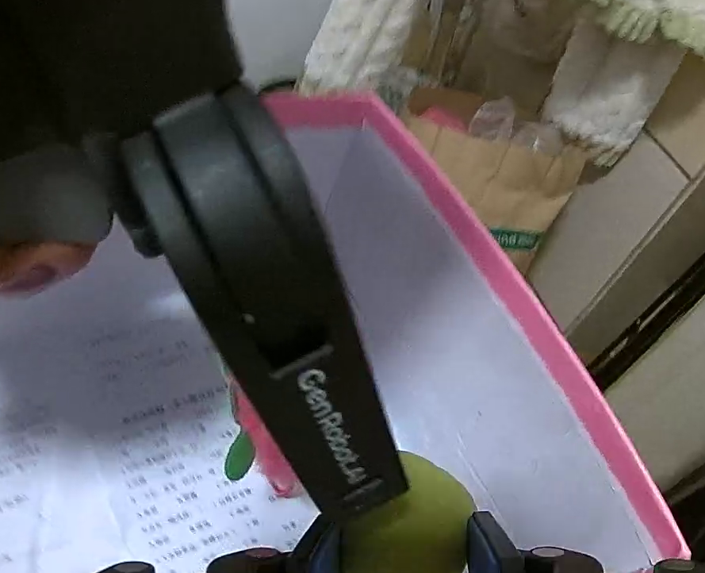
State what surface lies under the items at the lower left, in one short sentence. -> There is white paper with printed text under them.
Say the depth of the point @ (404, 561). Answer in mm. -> 129 mm
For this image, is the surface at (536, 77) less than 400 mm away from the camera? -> no
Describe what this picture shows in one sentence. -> A black gripper labelled GenRobot.AI reaches into a pink-rimmed white box, where it is at a rounded green object, with printed paper and a pink and green item also inside.
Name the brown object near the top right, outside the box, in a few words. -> A brown paper bag
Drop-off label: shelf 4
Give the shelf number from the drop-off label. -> The drop-off label says shelf 4.
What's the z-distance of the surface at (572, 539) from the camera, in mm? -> 182 mm
